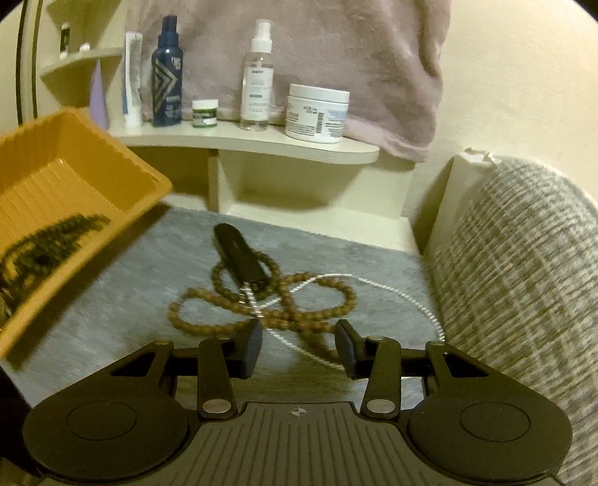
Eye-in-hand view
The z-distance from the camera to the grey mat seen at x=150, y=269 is 23.2cm.
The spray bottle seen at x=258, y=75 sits 24.9cm from the camera.
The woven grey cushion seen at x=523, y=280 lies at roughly 14.4cm from the camera.
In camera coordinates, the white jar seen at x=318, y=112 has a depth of 24.7cm.
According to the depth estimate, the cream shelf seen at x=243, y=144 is 25.9cm from the camera.
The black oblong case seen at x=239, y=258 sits 23.1cm from the camera.
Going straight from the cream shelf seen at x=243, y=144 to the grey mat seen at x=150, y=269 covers 15.1cm.
